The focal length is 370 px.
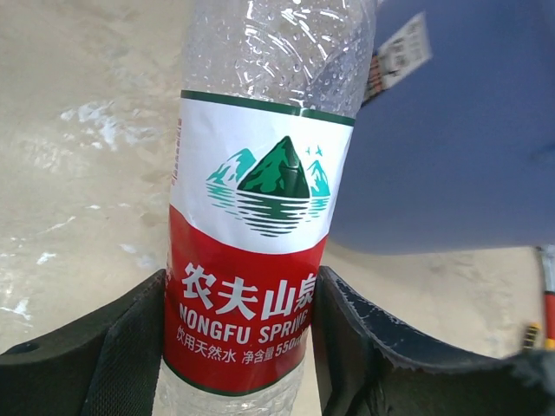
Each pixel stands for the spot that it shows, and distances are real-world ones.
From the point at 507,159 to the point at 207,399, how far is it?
17.5 centimetres

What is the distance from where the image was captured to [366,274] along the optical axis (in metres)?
0.42

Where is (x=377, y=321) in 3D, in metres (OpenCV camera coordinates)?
(0.024, 0.028, 0.091)

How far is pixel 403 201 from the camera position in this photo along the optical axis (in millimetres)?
257

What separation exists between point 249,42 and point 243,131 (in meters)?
0.02

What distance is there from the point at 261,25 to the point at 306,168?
37 mm

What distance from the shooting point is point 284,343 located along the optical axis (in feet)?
0.39

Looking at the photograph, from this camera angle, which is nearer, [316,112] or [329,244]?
[316,112]

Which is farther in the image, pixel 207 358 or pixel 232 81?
pixel 207 358

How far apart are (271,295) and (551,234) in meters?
0.19

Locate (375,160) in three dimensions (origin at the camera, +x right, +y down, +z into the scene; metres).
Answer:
(0.066, -0.032, 0.255)

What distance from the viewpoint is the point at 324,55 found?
96mm

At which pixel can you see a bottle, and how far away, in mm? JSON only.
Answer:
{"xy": [248, 286], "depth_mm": 106}

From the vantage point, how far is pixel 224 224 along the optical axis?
0.334 ft

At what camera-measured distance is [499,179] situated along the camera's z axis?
198 mm

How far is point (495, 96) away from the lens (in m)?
0.18

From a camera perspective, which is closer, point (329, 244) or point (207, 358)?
point (207, 358)

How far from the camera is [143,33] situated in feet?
1.15
